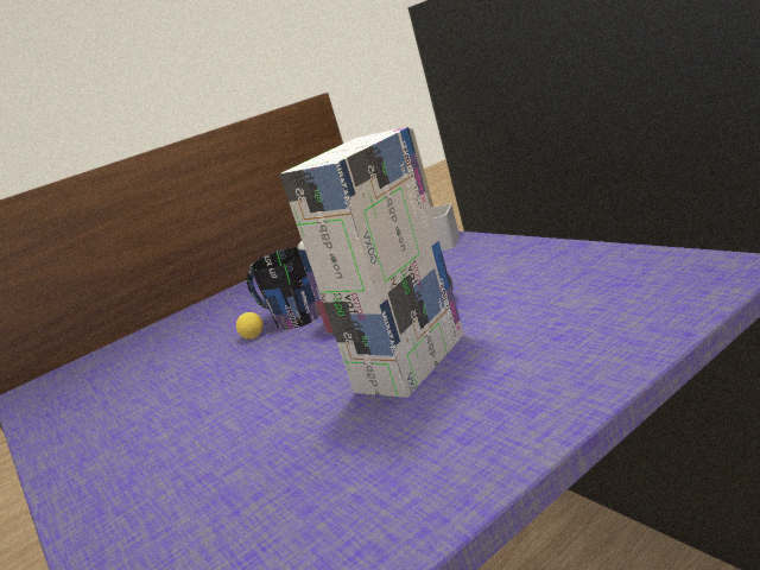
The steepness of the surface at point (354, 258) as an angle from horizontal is 90 degrees.
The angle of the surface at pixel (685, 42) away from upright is 0 degrees.
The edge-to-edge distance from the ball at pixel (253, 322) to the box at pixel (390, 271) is 258 millimeters.
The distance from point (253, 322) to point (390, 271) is 358 millimeters.
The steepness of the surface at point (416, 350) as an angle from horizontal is 90 degrees.
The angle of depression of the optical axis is 19 degrees.
